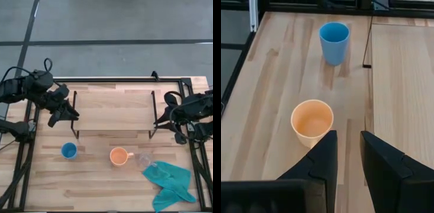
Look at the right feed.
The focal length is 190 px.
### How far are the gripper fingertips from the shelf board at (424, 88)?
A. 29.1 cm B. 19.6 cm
A

